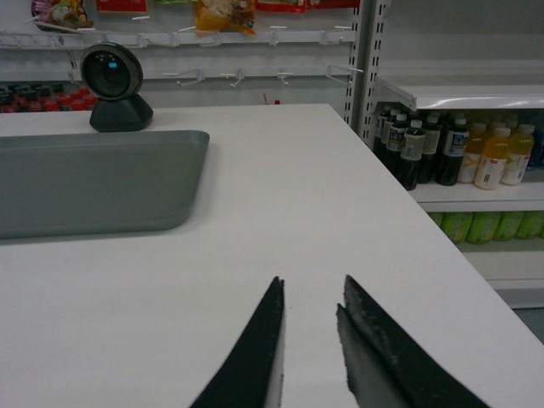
The camera sees the spot at pixel 98,363 at a depth of 20.1 cm.
The photo places the spot at pixel 302,35 at a depth of 110.4 cm.
The actual distance between the spot at pixel 228,33 and the spot at pixel 141,33 is close to 27.0 cm.
Seen from the camera, the spot at pixel 141,33 lies at a depth of 107.9 cm.
In terms of distance to the camera, between the spot at pixel 269,191 and the spot at pixel 240,39 the larger belongs to the spot at pixel 240,39.
The spot at pixel 228,33 appears at a camera distance of 108.5 cm.
The camera sees the spot at pixel 471,233 at a depth of 124.1 cm.
